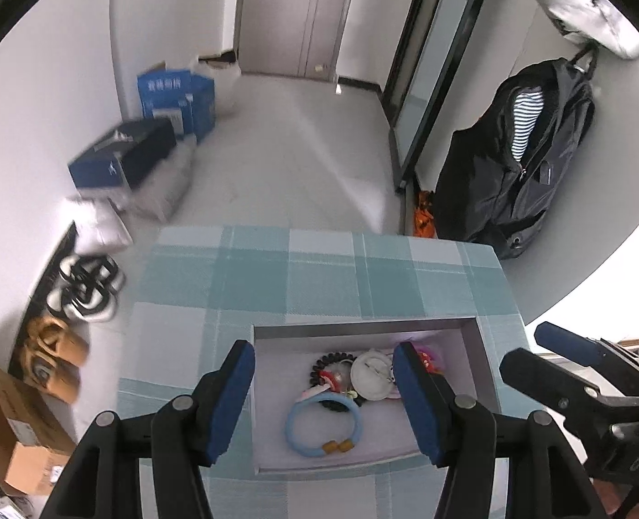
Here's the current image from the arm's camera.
Please verify whether the lens is less than 40 inches from the shoebox at <124, 157>.
A: No
B: Yes
Answer: B
How far would I have to move to get from the table at <322, 278> to the white round disc at <371, 374> in a straight line?
A: 6.3 inches
B: 9.3 inches
C: 4.2 inches
D: 13.8 inches
Answer: C
Need depth of the spot at pixel <109, 366> from the camera.
A: 21.0 inches
B: 13.8 inches
Answer: A
What's the range from the camera to the black backpack at <523, 164>?
A: 14.3 inches
B: 29.6 inches
C: 61.3 inches
Answer: A
Where along the depth axis is the spot at pixel <164, 390>, counting from the camera?
A: 3.5 inches
B: 7.4 inches
C: 15.7 inches
Answer: B
i need the depth for the spot at pixel <516, 426>
A: 2.3 inches
B: 3.9 inches
Answer: A
